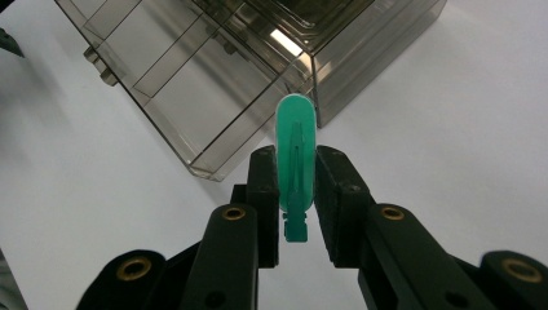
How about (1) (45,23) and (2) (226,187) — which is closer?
(2) (226,187)

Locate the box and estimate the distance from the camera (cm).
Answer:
(213, 71), 26.4 cm

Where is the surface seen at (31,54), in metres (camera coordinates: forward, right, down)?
(0.323, -0.280, -0.116)

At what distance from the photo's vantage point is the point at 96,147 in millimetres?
271

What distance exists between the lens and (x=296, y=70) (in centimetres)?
14.0

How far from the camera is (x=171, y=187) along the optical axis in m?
0.243

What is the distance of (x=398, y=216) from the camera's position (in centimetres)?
7.1

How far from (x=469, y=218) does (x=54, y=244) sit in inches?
13.39

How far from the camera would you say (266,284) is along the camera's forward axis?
0.675ft

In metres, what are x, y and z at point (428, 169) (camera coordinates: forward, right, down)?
(0.202, 0.112, 0.011)

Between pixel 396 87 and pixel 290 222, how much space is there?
0.178 m

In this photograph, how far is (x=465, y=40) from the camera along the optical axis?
0.721ft

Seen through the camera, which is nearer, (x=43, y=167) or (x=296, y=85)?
(x=296, y=85)

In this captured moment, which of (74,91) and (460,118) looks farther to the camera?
(74,91)

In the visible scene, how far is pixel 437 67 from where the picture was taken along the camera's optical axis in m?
0.219

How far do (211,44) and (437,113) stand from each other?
209mm

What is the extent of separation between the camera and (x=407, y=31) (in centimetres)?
20.2

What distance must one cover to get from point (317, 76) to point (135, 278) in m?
0.129
